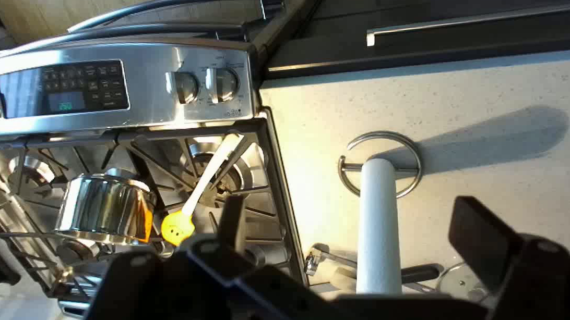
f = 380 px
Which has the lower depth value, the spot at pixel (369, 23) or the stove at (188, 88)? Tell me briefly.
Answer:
That would be the stove at (188, 88).
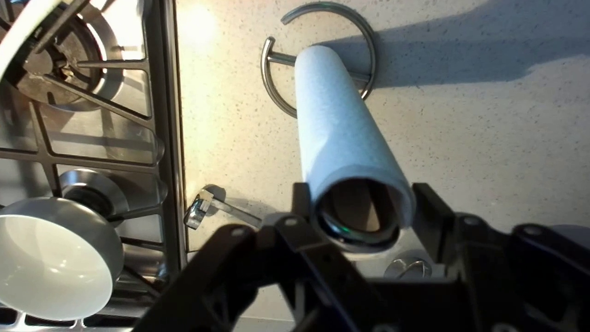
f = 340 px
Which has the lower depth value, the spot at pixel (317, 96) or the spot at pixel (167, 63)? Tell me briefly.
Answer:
That would be the spot at pixel (317, 96).
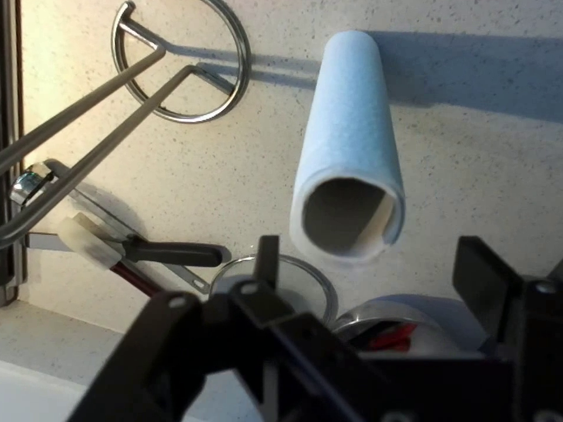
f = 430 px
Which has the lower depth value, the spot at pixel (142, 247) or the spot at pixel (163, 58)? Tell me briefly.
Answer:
That would be the spot at pixel (163, 58).
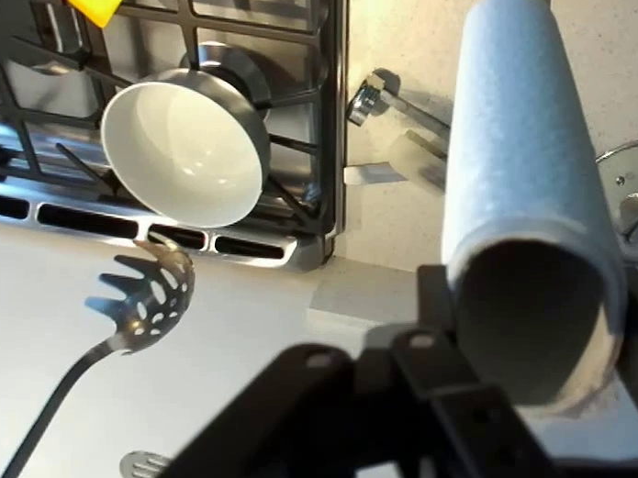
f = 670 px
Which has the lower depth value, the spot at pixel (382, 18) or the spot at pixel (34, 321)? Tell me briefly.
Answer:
That would be the spot at pixel (382, 18).
